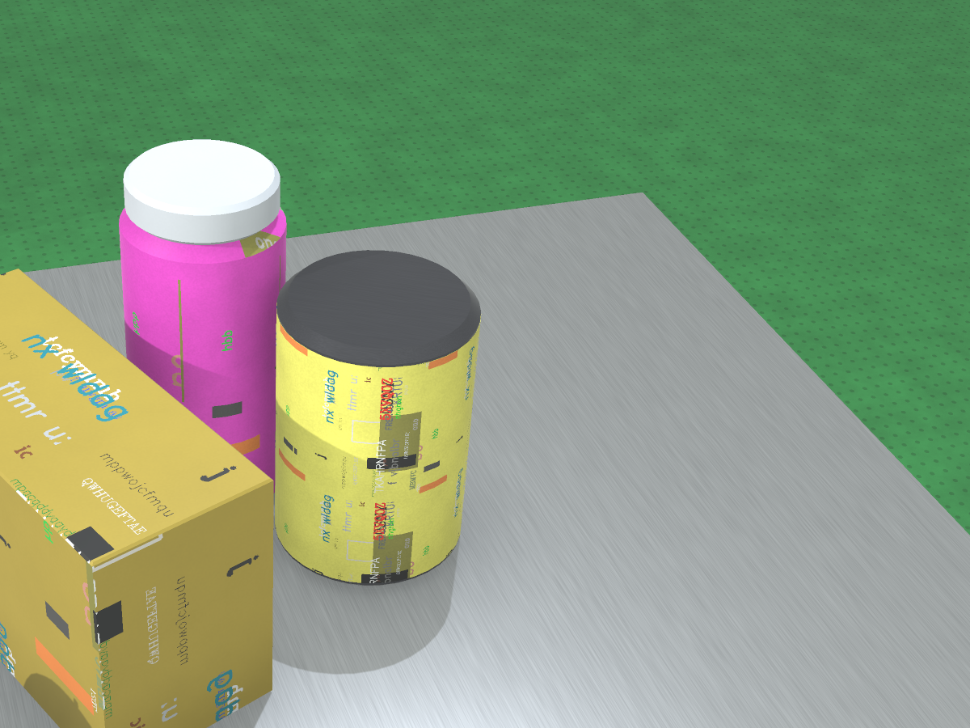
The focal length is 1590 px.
the can at 373,414 depth estimate	55.7 centimetres
larger camera distance the jar at 207,284 or the spot at pixel 140,71	the spot at pixel 140,71
the jar at 207,284 ↔ the spot at pixel 28,319 distance	6.6 centimetres
d(the spot at pixel 371,242, the can at 373,414)	27.6 centimetres
